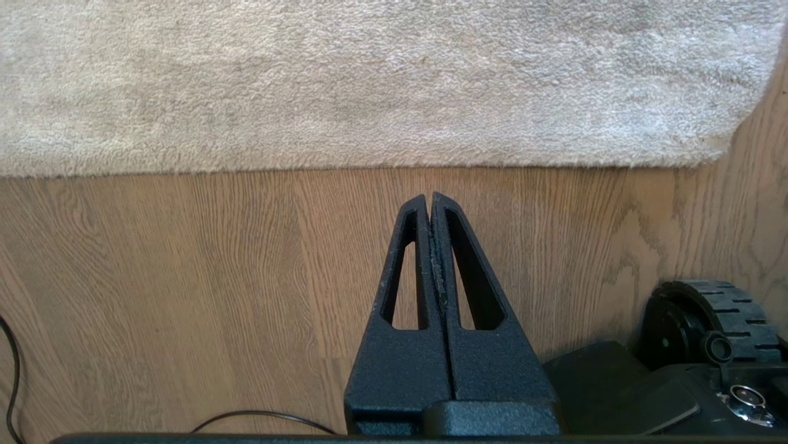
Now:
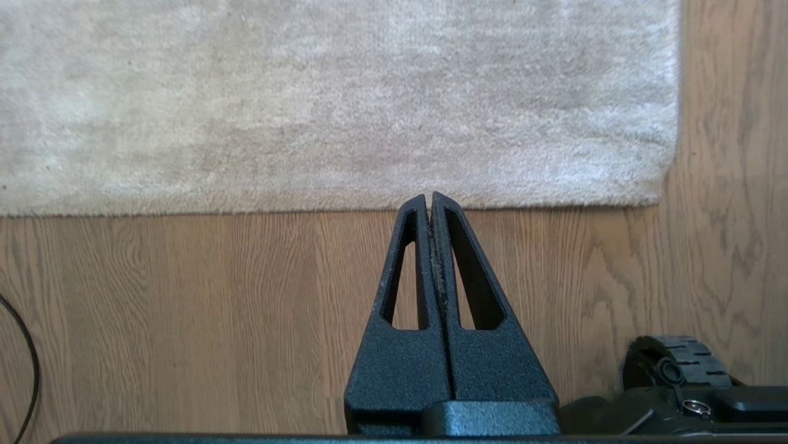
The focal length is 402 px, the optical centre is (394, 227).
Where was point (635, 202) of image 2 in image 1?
[694, 163]
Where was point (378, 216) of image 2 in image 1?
[371, 175]
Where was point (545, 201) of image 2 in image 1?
[581, 160]
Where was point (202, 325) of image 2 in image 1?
[179, 293]
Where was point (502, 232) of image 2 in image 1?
[521, 192]
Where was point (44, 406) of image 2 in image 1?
[30, 367]
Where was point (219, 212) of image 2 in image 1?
[174, 172]
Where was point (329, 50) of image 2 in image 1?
out of view
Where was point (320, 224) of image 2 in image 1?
[300, 184]
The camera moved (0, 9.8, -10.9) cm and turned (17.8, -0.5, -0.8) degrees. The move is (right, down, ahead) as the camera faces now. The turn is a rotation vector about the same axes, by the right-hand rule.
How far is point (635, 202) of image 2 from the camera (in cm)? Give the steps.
Match in image 1: (694, 163)
Lens distortion: small
Without the rotation = (694, 163) rotated by (-17.8, 0.5, 0.8) degrees = (700, 293)
Disparity in y = 293 - 202 = 91 px
Pixels from centre = 293 - 227 = 66 px
Depth = (focal length × move down - pixels from centre × move ahead) / disparity = (402 × 9.8 - 66 × (-10.9)) / 91 = (3939.6 - (-719.4)) / 91 = 4659 / 91 = 51.2 cm
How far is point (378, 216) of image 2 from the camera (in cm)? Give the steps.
Match in image 1: (371, 175)
Lens distortion: small
Without the rotation = (371, 175) rotated by (-17.8, 0.5, 0.8) degrees = (374, 301)
Disparity in y = 301 - 216 = 85 px
Pixels from centre = 301 - 227 = 74 px
Depth = (focal length × move down - pixels from centre × move ahead) / disparity = (402 × 9.8 - 74 × (-10.9)) / 85 = (3939.6 - (-806.6)) / 85 = 4746.2 / 85 = 55.8 cm
